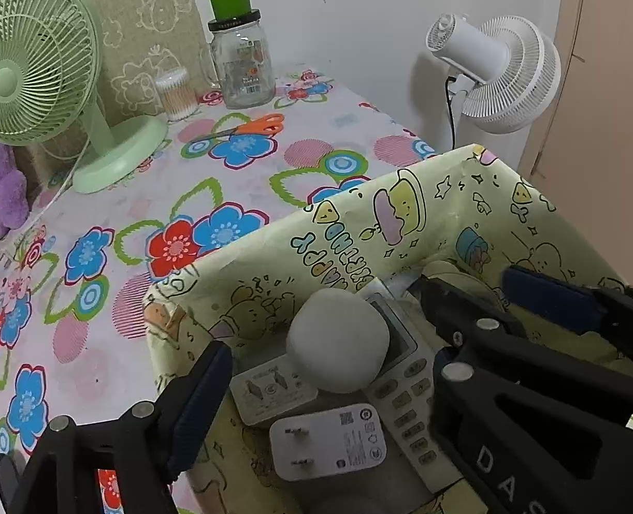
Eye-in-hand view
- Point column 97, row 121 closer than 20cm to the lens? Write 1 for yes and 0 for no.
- 0
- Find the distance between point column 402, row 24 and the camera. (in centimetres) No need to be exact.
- 53cm
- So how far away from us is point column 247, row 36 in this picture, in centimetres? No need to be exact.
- 34cm
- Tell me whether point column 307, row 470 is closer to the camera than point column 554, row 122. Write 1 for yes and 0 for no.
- 1
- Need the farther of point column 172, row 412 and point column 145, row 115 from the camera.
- Point column 145, row 115
